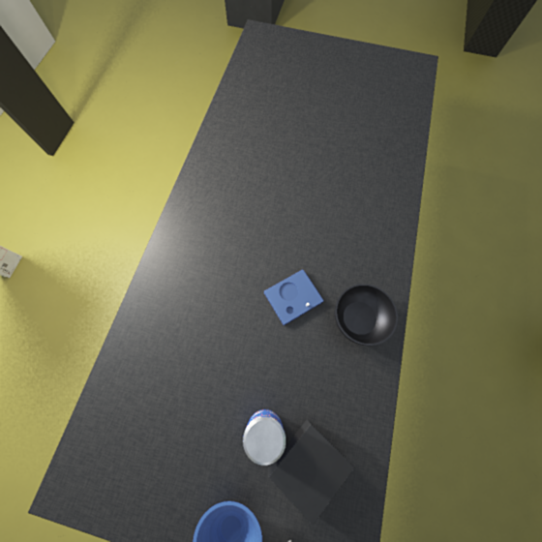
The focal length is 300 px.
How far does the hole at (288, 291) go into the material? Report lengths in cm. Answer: ~0.4 cm
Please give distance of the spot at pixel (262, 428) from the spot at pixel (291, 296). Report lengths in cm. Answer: ~27.2 cm
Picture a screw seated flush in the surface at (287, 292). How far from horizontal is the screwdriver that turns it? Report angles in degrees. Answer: ~90°
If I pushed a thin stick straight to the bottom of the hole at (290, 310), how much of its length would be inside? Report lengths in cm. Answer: ~0.8 cm
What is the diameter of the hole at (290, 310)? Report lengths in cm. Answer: ~1.7 cm
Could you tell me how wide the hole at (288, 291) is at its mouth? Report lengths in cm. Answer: ~4.2 cm
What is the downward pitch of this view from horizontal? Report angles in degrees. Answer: ~71°
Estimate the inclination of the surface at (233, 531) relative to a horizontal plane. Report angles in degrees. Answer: ~1°
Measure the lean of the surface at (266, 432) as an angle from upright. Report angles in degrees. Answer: ~90°
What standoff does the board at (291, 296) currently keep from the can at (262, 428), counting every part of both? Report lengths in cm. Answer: ~16.7 cm
